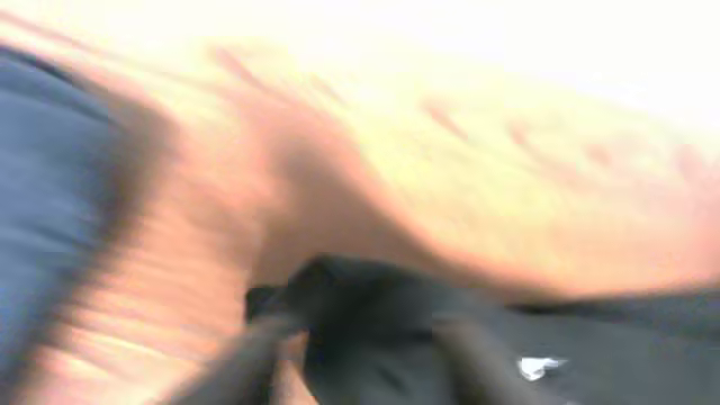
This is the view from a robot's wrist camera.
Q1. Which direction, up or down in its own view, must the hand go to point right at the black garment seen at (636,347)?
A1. Down.

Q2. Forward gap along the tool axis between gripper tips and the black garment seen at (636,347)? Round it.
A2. 16 centimetres.

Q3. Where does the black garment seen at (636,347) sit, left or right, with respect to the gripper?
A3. Right.

